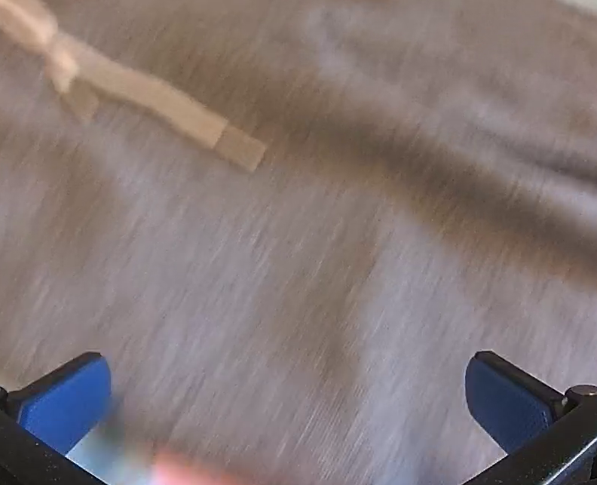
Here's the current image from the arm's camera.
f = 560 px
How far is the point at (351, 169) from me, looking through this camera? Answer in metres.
Roughly 0.280 m from the viewpoint.
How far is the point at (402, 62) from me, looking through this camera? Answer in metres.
Roughly 0.346 m from the viewpoint.
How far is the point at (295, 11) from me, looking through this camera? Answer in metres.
Roughly 0.359 m from the viewpoint.
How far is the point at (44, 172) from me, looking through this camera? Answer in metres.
Roughly 0.253 m from the viewpoint.
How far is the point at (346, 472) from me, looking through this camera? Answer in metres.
Roughly 0.196 m from the viewpoint.
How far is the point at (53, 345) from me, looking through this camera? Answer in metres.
Roughly 0.208 m from the viewpoint.
